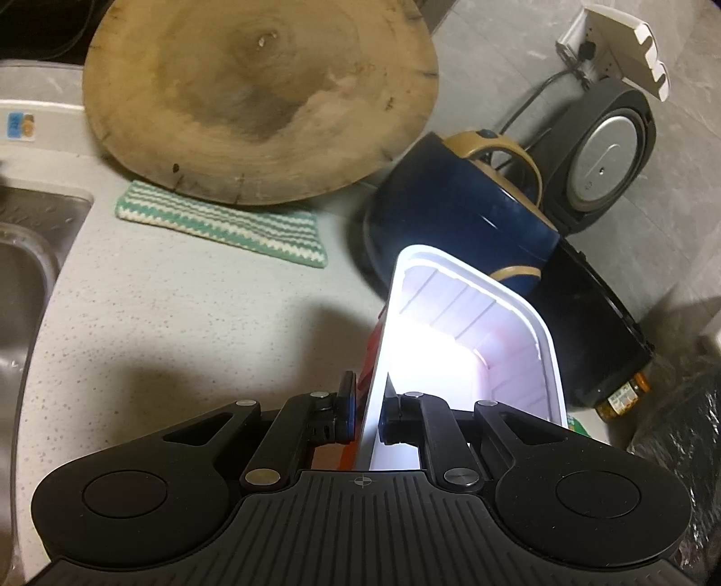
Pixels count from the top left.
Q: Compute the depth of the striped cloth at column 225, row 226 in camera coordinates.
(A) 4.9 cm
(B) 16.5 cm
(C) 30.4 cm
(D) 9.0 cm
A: (C) 30.4 cm
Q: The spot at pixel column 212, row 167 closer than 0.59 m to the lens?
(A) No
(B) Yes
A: (B) Yes
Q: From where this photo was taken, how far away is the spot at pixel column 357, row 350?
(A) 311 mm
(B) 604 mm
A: (A) 311 mm
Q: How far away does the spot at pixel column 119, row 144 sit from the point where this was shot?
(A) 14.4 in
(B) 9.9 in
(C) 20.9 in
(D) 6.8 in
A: (B) 9.9 in
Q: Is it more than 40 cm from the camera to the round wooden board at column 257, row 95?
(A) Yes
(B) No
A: (B) No
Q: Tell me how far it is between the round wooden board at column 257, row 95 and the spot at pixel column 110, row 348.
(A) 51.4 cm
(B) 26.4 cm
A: (B) 26.4 cm
